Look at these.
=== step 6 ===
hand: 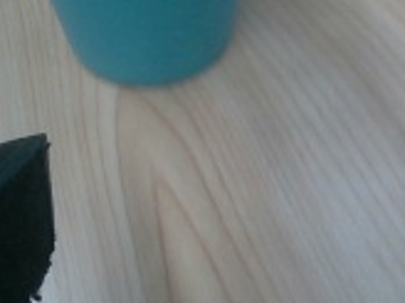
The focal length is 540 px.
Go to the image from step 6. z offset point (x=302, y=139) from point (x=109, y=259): 2.2 centimeters
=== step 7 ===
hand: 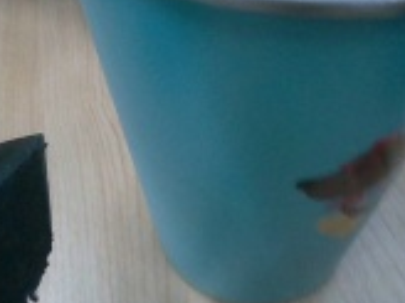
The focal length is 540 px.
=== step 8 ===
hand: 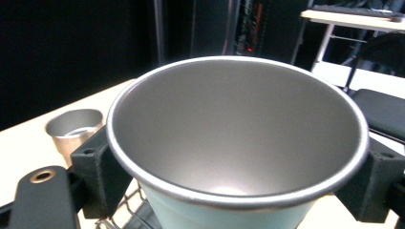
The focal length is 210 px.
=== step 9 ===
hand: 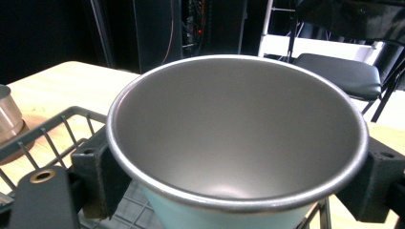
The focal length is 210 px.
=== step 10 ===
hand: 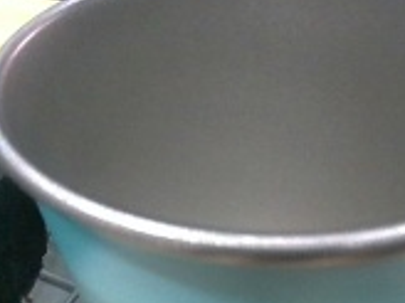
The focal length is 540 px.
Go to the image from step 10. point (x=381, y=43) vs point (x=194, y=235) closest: point (x=194, y=235)
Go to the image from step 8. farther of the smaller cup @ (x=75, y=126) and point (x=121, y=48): point (x=121, y=48)
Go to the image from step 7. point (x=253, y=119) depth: 8.2 centimeters
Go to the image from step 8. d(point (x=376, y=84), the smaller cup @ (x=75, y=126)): 170.2 centimeters
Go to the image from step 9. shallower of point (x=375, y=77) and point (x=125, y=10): point (x=375, y=77)
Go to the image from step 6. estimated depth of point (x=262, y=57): 19.1 centimeters
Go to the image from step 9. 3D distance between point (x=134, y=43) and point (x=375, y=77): 132.1 centimeters
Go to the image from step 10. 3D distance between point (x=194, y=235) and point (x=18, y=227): 4.5 centimeters
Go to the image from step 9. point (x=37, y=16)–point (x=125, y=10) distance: 45.6 centimeters
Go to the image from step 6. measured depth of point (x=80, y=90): 18.3 centimeters
